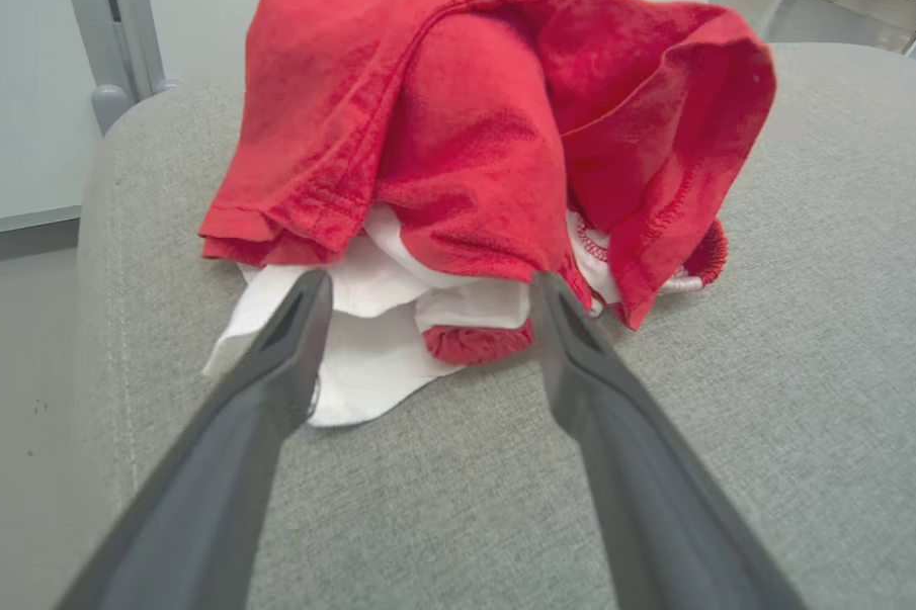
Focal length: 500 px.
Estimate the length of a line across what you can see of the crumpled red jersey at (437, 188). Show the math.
Physical size ≈ 21.4 cm
Edge pixels: (204, 220), (752, 147)
Size in pixels = sqrt((752 - 204)^2 + (220 - 147)^2) = 553 px
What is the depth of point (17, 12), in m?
0.511
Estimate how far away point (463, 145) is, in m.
0.154
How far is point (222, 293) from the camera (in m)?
0.218
